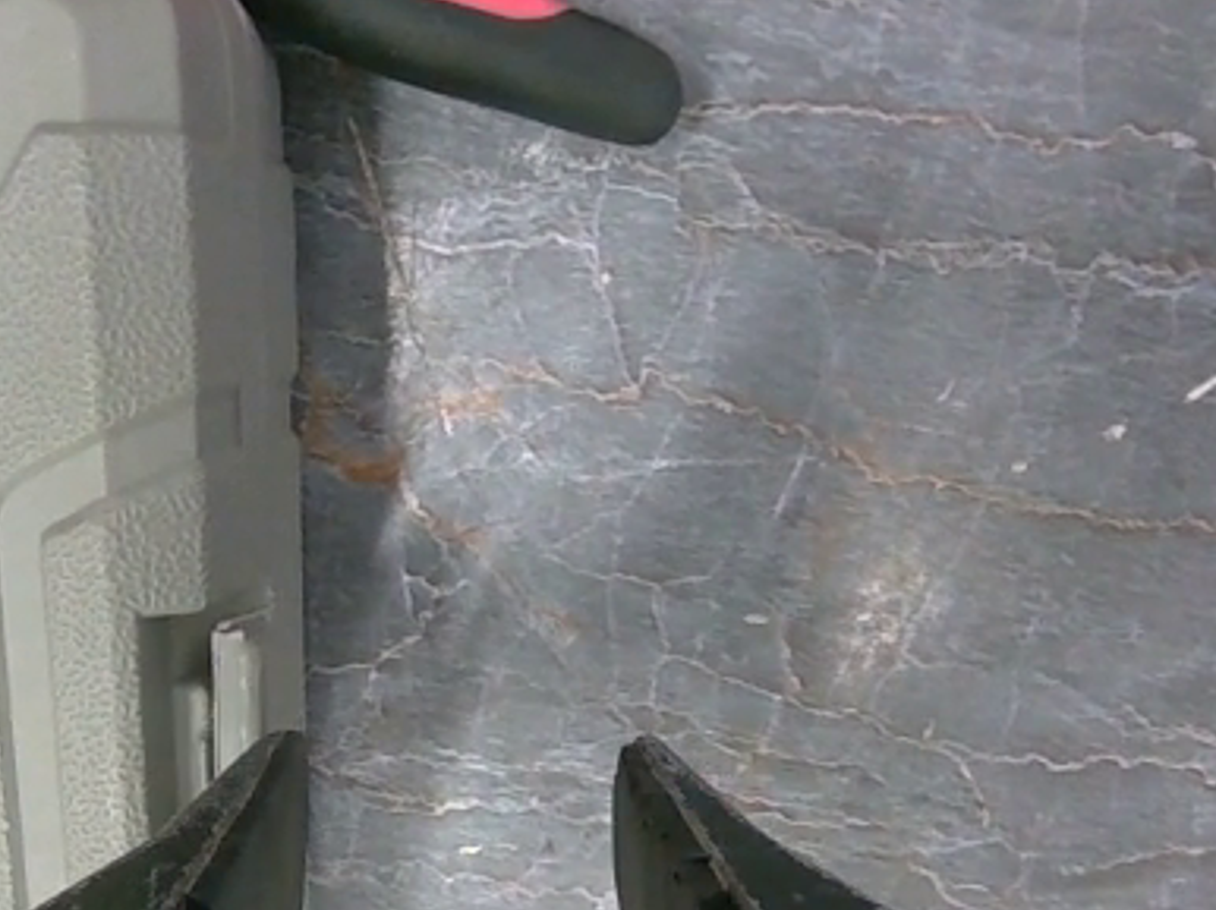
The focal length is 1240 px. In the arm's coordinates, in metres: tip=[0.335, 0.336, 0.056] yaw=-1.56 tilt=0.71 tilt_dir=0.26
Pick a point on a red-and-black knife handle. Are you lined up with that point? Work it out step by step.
Red-and-black knife handle: pixel (448, 29)
Going straight down, the gripper lands at: (510, 680)
Offset right in the picture ≈ -0.005 m
Offset up in the picture ≈ 0.088 m
Picture right, in the arm's axes = (cos(yaw), sin(yaw)) = (cos(-1.56), sin(-1.56)) = (0.011, -1.000)
Picture up, in the arm's axes = (-sin(yaw), cos(yaw)) = (1.000, 0.011)
Move = offset right × picture right + offset up × picture up = -0.005 × (0.011, -1.000) + 0.088 × (1.000, 0.011) = (0.088, 0.006) m
New position = tip + move = (0.335, 0.336) + (0.088, 0.006) = (0.423, 0.342) m
Length of the move = √(0.088² + 0.006²) = 0.088 m
Lined up (within 0.02 m)? 0.088 ≥ 0.02, so no
